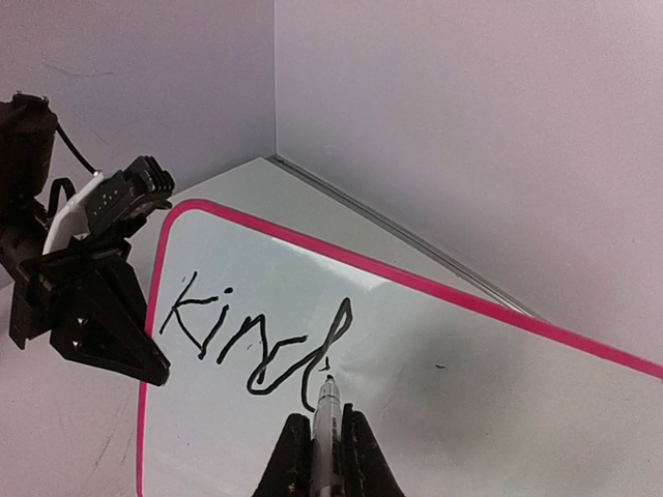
Q: Distance from camera to the point at (99, 258) minus distance to the point at (593, 401): what is it? No need to be exact. Answer in a sentence.
A: The point at (99, 258) sits 8 cm further back.
Q: Camera distance of the point at (399, 284)? No need to be exact. Tell me briefly.
A: Looks like 16 cm.
Q: Depth estimate for the point at (566, 162), please. No need to be exact. Answer in a sentence.
A: The depth is 36 cm.
Q: Tell me if the point at (453, 83) is nearer to the camera than 20 cm.
A: no
Q: Measured from the camera, is the point at (327, 218) farther than the point at (230, 149)?
A: no
Q: How far apart are the point at (327, 218) and the point at (230, 149) in real space, point to point? No need to be exact. Tell me briefly.
A: Looks like 27 cm.
